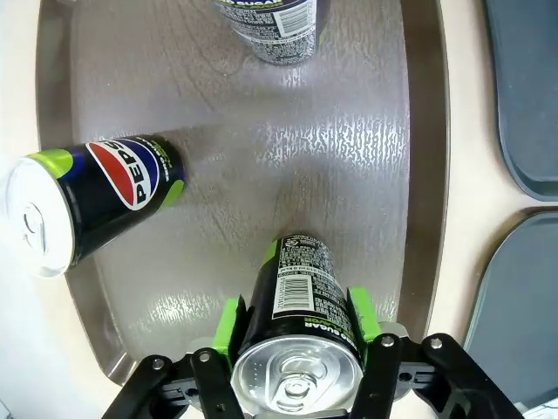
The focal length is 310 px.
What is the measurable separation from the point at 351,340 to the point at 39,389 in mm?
520

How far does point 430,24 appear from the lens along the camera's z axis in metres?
0.15

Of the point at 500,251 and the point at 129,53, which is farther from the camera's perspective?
the point at 500,251

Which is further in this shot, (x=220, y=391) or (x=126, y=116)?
(x=126, y=116)

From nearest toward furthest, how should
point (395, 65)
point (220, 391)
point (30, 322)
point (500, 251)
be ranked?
point (220, 391) < point (395, 65) < point (500, 251) < point (30, 322)

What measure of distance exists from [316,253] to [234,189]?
0.07 metres

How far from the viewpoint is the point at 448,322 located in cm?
23.9

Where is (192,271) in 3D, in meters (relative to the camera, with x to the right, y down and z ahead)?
(-0.071, 0.036, 0.232)

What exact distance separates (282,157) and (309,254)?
66 mm

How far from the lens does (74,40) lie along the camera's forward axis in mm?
176

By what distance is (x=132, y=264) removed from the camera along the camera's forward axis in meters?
0.23

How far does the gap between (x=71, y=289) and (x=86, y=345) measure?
10.2cm

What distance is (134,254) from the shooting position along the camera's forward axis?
231mm

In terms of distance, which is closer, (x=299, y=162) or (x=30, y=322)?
(x=299, y=162)

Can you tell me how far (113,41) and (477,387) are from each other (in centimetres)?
27.6

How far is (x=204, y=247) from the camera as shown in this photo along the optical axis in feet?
0.74

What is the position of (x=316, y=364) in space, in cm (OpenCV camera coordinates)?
(1.1, 4.8, 10.2)

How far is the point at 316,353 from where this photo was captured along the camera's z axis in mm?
100

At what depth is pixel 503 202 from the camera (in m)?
0.20

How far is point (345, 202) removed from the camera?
20.8 cm

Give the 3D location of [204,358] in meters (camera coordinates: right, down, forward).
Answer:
(-0.027, 0.044, 0.095)

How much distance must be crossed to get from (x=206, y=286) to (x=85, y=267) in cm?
11.0

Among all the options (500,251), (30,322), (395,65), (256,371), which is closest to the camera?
(256,371)
